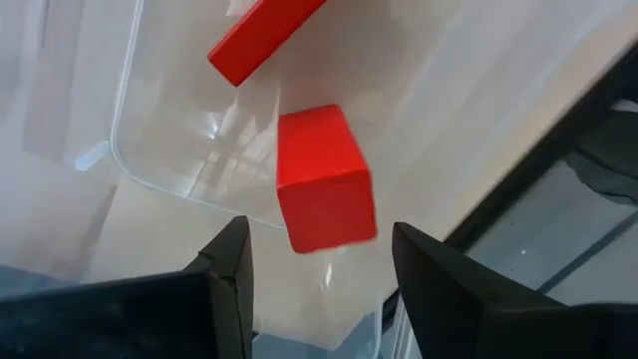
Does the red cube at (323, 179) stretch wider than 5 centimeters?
nope
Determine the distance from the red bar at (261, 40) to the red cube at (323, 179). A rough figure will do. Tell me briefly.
Best guess: 5 centimeters.
